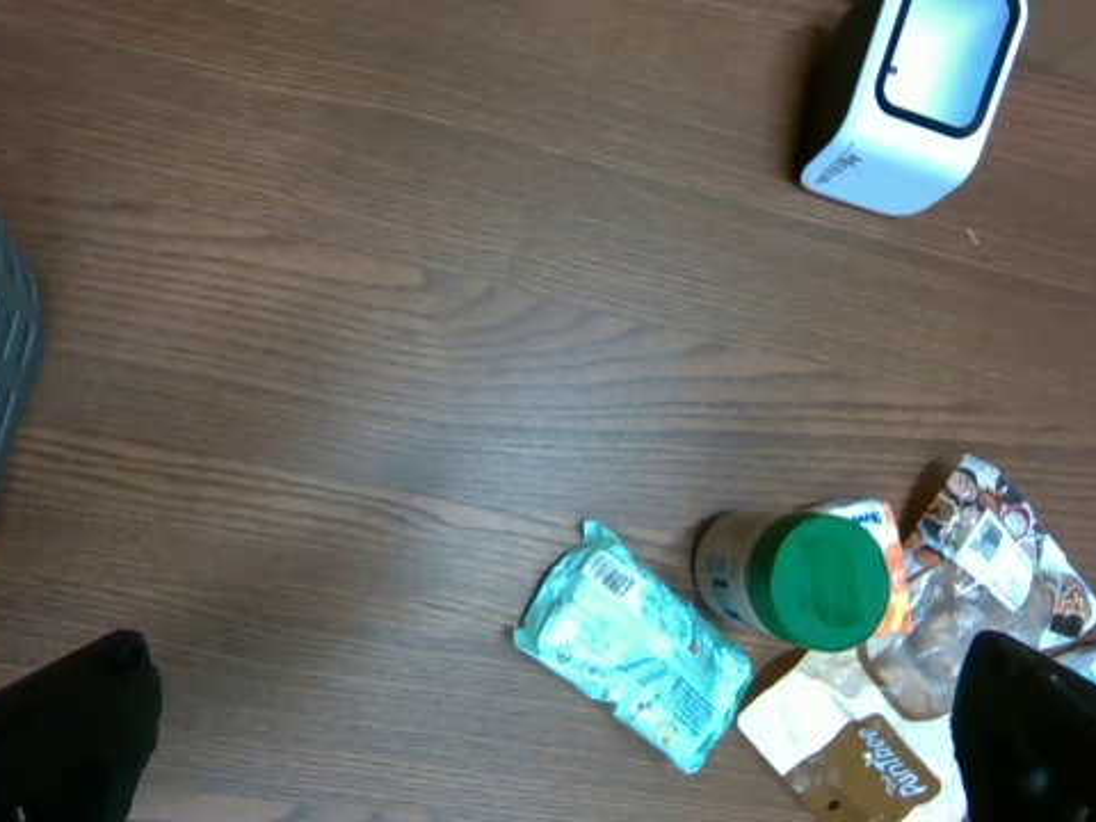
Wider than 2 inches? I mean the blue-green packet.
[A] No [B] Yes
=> B
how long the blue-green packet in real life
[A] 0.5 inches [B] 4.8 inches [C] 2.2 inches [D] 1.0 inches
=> B
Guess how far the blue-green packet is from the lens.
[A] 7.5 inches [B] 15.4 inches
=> B
